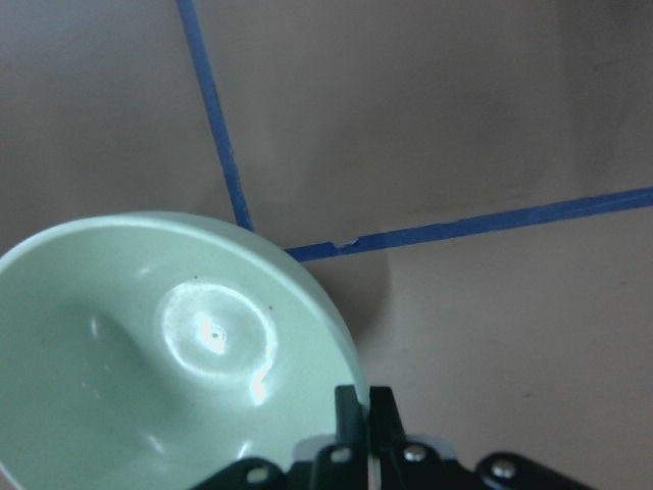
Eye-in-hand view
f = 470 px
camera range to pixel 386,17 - 24.9 cm
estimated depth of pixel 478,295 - 27.4 cm
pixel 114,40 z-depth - 29.0 cm
